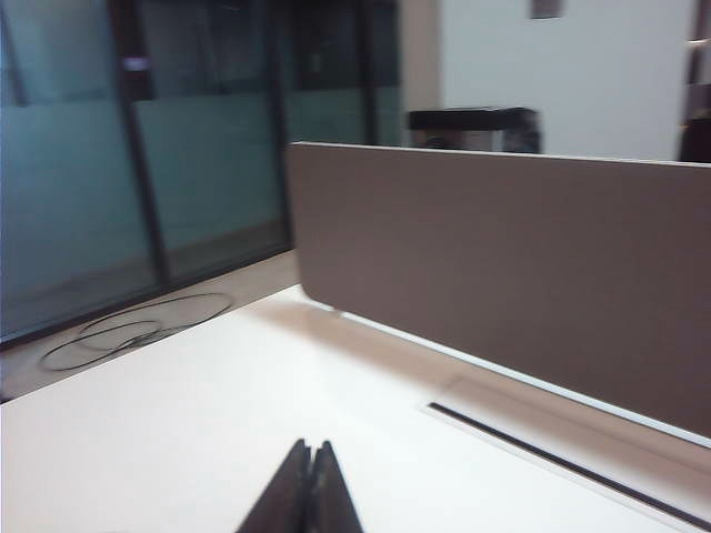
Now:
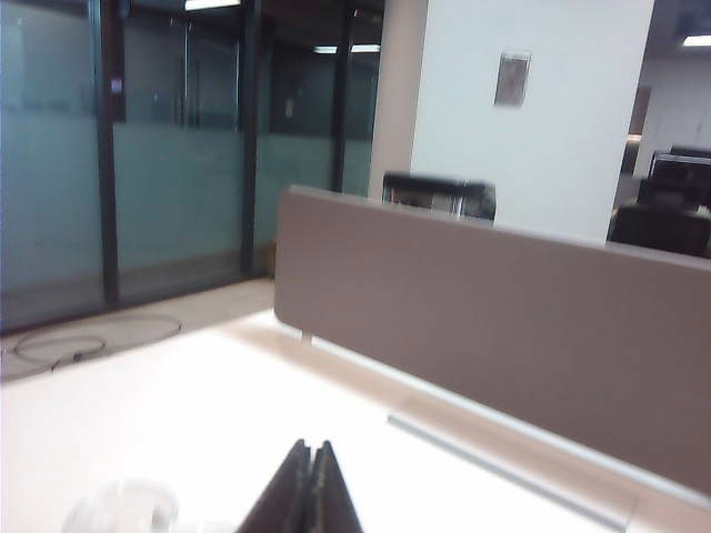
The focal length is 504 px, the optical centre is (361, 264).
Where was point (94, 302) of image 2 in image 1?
[147, 285]
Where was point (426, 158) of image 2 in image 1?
[459, 91]
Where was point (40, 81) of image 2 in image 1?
[58, 70]
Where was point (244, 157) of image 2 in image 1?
[275, 120]
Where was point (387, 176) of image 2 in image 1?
[410, 115]
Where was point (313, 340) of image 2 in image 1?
[344, 313]
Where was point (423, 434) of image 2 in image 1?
[472, 418]
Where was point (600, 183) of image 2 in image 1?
[667, 95]
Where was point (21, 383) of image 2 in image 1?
[33, 393]
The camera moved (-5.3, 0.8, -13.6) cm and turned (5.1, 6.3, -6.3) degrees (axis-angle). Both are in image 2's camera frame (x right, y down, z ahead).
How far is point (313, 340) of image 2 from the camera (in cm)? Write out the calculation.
Match in image 1: (344, 313)
Lens distortion: small
Corrected for the turn = (344, 313) rotated by (-5.1, -6.3, 6.3) degrees = (280, 354)
Parallax in x = 280 − 313 = -33 px
Pixels from centre = 280 − 361 = -81 px
Depth = (focal length × move right − pixels from centre × move ahead) ÷ parallax = (504 × (-5.3) − (-81) × (-13.6)) ÷ (-33) = (-2671.2 − 1101.6) ÷ (-33) = -3772.8 ÷ (-33) = 114.3 cm
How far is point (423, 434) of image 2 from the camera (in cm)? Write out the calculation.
Match in image 1: (472, 418)
Lens distortion: small
Corrected for the turn = (472, 418) rotated by (-5.1, -6.3, 6.3) degrees = (398, 474)
Parallax in y = 474 − 434 = 40 px
Pixels from centre = 474 − 264 = 210 px
Depth = (focal length × move down − pixels from centre × move ahead) ÷ parallax = (504 × 0.8 − 210 × (-13.6)) ÷ 40 = (403.2 − (-2856)) ÷ 40 = 3259.2 ÷ 40 = 81.5 cm
